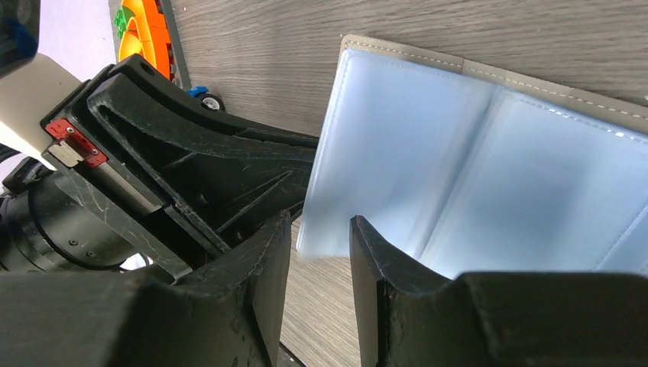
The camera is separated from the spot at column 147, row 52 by 34 centimeters.
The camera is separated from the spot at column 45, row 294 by 3 centimeters.
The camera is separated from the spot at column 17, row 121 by 12 centimeters.
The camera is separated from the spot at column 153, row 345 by 4 centimeters.
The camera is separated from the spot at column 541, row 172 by 13 centimeters.
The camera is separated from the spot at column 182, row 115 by 16 centimeters.
